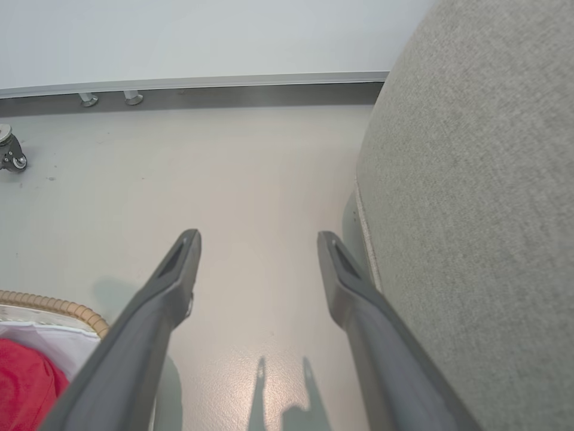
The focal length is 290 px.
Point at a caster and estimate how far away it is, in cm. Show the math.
Location: (7, 159)
Edges: (6, 169), (9, 136)
Apparent span = sqrt((9 - 6)^2 + (169 - 136)^2) = 33 px
True span: about 5.8 cm
Depth = focal length * true span / apparent span = 290 * 5.8 / 33 = 51.0 cm
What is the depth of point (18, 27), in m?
0.46
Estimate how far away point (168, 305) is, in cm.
7.9
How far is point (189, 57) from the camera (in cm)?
49.7
